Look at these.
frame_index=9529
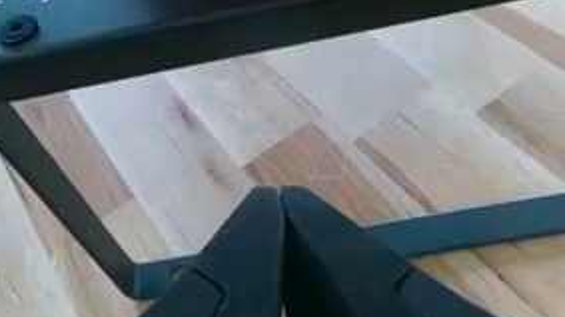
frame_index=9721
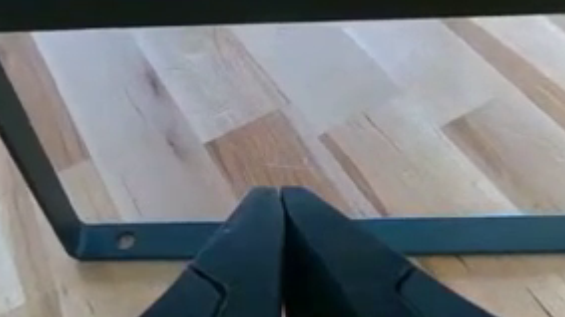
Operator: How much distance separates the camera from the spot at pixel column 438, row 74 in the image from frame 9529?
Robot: 29.2 centimetres
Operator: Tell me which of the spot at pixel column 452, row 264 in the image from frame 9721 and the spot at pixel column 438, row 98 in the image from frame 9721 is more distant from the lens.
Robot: the spot at pixel column 438, row 98 in the image from frame 9721
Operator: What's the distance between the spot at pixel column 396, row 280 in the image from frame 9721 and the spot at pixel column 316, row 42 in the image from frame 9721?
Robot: 24.6 centimetres
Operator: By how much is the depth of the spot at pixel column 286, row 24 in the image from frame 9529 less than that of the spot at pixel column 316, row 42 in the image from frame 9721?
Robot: 17.1 centimetres
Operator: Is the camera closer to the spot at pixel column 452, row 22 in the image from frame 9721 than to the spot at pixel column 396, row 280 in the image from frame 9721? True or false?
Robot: false
